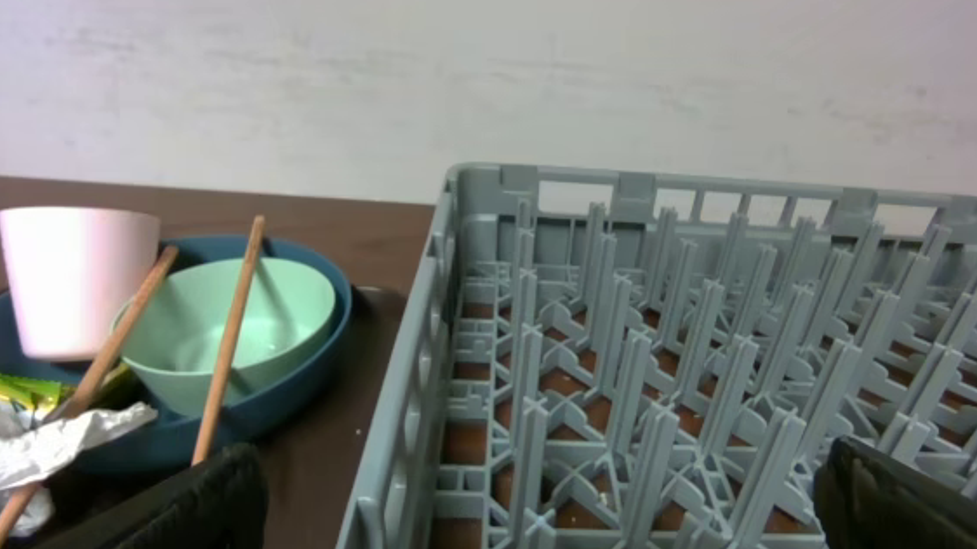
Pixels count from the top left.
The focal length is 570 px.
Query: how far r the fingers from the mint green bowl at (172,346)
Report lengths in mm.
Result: 337
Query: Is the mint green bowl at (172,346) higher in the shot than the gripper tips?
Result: yes
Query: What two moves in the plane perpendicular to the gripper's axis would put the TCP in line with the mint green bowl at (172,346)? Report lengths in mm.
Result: 225 left / 108 down
